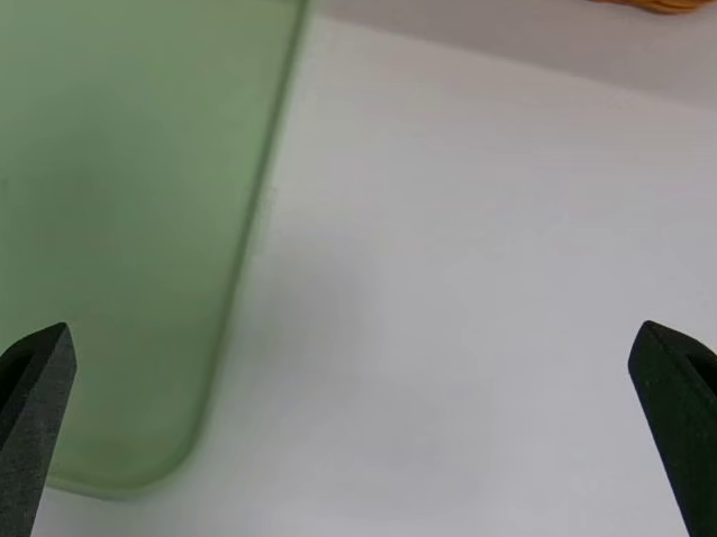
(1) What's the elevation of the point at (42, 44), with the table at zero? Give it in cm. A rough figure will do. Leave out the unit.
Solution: 0
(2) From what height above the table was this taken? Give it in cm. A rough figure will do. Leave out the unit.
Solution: 30
